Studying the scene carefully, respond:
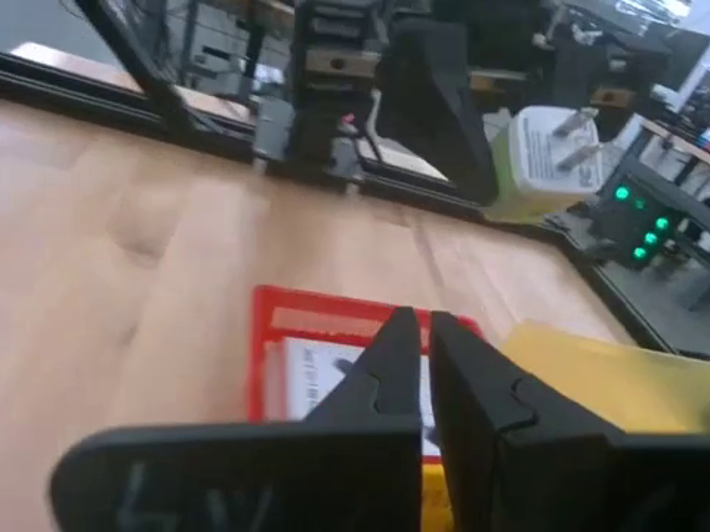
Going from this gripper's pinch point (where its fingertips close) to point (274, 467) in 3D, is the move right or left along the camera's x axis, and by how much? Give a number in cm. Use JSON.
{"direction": "left", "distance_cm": 2.4}

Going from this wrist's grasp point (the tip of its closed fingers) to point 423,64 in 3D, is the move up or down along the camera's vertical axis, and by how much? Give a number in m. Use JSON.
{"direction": "up", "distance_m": 0.104}

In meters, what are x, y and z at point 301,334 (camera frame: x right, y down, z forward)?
(-0.033, 0.043, 0.304)

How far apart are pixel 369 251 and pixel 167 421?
26.3 centimetres

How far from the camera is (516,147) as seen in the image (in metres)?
0.170

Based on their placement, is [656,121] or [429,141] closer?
[429,141]

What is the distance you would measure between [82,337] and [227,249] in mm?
140

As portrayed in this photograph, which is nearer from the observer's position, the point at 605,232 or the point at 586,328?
the point at 586,328

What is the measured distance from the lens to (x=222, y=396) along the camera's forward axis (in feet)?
0.933

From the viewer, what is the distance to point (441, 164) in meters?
0.211

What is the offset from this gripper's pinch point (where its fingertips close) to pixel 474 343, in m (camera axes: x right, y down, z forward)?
(0.004, -0.004, -0.019)

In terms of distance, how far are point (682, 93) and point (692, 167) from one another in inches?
23.84

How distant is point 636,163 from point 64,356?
3.904 meters

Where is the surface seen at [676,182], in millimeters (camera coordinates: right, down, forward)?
(2411, -627, 3429)

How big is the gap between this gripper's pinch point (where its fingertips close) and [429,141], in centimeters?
13.3

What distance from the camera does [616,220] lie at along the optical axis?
10.785 ft

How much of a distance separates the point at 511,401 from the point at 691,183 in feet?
13.642

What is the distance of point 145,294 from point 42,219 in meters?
0.105

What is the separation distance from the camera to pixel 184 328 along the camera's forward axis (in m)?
0.318

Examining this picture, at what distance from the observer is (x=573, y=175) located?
16.9cm

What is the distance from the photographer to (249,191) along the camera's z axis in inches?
19.68

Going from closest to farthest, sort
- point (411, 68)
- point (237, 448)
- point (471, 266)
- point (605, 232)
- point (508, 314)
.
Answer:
point (237, 448) → point (411, 68) → point (508, 314) → point (471, 266) → point (605, 232)

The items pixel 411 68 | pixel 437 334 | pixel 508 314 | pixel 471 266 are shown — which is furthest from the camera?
pixel 471 266

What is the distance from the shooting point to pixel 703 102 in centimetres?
340.4

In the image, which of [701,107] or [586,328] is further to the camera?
[701,107]

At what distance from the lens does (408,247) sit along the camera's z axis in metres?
0.515

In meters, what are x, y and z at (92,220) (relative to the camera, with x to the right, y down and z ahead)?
(-0.198, -0.034, 0.378)
